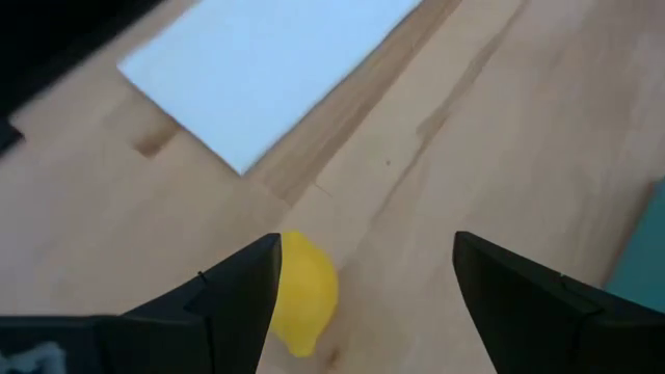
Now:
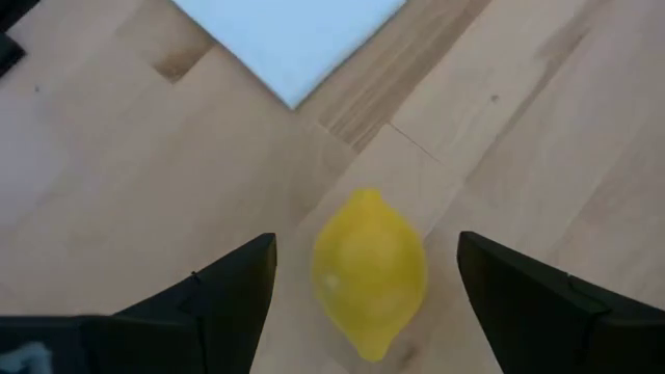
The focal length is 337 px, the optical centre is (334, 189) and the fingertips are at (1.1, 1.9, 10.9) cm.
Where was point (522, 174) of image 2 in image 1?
[409, 217]
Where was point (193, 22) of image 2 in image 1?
[164, 113]
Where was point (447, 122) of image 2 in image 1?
[356, 181]
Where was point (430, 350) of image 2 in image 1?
[350, 353]
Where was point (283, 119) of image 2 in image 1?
[233, 184]
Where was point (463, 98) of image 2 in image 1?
[367, 163]
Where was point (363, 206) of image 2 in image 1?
[289, 243]
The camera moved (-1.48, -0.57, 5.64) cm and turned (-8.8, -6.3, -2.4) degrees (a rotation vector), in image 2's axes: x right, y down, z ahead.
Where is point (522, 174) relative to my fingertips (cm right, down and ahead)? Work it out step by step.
Match in image 1: (409, 217)
Lens distortion: small
With the camera's turn undone = (409, 217) rotated by (8.8, 6.3, 2.4) degrees = (449, 169)
Shift in x = 449 - 522 = -73 px
Pixels from centre = 449 - 334 = 115 px
Depth = (focal length * move right - pixels from centre * move ahead) / shift = (337 * (-1.48) - 115 * 5.64) / (-73) = (-498.76 - 648.6) / (-73) = -1147.36 / (-73) = 15.7 cm
Right of the camera = (x - centre x) * depth / focal length = (522 - 334) * 15.7 / 337 = 8.8 cm
Down from the camera = (y - centre y) * depth / focal length = (174 - 189) * 15.7 / 337 = -0.7 cm
Offset = (right, down, depth) - fingertips = (8.8, -0.7, 15.7) - (1.1, 1.9, 10.9) = (7.7, -2.6, 4.8) cm
If I closed now, would that point be between the fingertips? no
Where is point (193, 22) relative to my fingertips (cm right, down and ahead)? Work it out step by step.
Match in image 1: (164, 113)
Lens distortion: small
With the camera's turn undone = (164, 113) rotated by (8.8, 6.3, 2.4) degrees = (206, 55)
Shift in y = 55 - 22 = 33 px
Pixels from centre = 55 - 189 = -134 px
Depth = (focal length * move down - pixels from centre * move ahead) / shift = (337 * (-0.57) - (-134) * 5.64) / 33 = (-192.09 - (-755.76)) / 33 = 563.67 / 33 = 17.1 cm
Right of the camera = (x - centre x) * depth / focal length = (193 - 334) * 17.1 / 337 = -7.2 cm
Down from the camera = (y - centre y) * depth / focal length = (22 - 189) * 17.1 / 337 = -8.5 cm
Offset = (right, down, depth) - fingertips = (-7.2, -8.5, 17.1) - (1.1, 1.9, 10.9) = (-8.3, -10.4, 6.2) cm
If I closed now, would that point be between the fingertips? no
